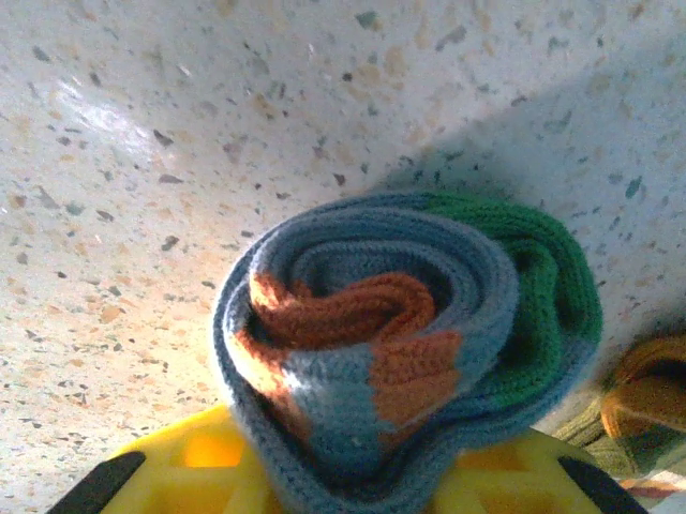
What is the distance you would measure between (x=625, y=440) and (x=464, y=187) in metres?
0.111

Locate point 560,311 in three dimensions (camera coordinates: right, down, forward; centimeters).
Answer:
(4.2, 1.1, 8.0)

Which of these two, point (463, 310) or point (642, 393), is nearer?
point (463, 310)

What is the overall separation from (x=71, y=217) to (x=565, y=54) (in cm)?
9.1

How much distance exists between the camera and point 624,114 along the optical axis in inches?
3.03

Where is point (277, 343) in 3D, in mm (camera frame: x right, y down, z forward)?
(-11, 14, 70)

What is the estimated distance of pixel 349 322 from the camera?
68 mm

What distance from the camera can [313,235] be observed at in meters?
0.073

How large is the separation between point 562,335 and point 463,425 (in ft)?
0.086

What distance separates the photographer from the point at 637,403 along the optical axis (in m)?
0.124

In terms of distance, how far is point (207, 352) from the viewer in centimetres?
10.3

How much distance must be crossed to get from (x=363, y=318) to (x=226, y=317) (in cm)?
2.3

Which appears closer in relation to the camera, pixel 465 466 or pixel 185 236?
pixel 465 466

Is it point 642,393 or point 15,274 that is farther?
point 642,393

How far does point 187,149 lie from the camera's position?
0.070m

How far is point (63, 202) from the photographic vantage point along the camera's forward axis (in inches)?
2.88

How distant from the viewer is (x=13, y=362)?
0.316ft

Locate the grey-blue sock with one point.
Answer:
[407, 332]
